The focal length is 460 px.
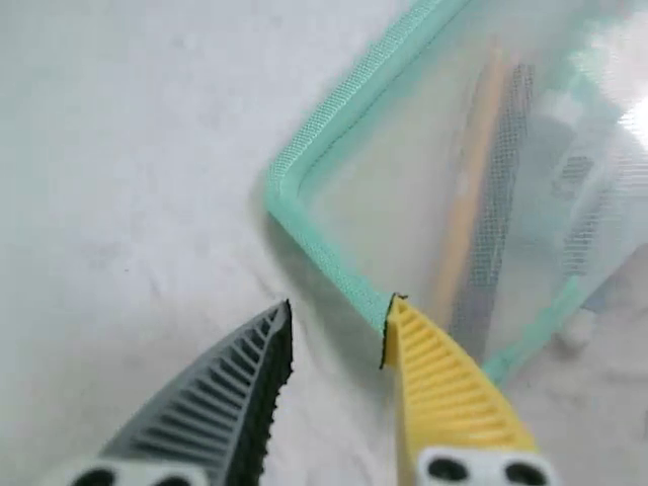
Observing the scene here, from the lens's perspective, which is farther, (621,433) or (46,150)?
(46,150)

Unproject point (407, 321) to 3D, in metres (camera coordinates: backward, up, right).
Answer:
(-0.120, -0.021, 0.022)

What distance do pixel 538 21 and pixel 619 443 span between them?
18.6cm

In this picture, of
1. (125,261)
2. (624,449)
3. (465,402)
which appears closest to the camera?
(465,402)

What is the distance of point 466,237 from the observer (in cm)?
20.3

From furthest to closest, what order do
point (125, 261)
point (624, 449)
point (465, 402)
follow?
point (125, 261) → point (624, 449) → point (465, 402)

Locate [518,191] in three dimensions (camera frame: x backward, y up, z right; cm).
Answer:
(-20.2, 2.1, 8.6)

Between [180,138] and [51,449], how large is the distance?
6.58 inches

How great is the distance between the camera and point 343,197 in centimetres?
21.7

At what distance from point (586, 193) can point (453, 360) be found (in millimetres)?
133

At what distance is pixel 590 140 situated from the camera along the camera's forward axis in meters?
0.200

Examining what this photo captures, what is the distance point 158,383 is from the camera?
0.218m

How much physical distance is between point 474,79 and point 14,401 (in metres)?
0.278

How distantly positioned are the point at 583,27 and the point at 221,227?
0.637 ft

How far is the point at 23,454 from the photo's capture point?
0.741 ft

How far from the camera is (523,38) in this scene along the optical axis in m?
0.215

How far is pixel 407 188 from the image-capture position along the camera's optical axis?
0.700 ft

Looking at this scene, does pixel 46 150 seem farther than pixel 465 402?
Yes

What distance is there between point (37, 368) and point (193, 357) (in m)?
0.086

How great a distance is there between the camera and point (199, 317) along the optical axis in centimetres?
22.0

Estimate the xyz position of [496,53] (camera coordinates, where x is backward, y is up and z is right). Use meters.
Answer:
(-0.217, 0.088, 0.081)

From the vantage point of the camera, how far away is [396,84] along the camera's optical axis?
0.224m

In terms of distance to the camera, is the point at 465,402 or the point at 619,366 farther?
the point at 619,366
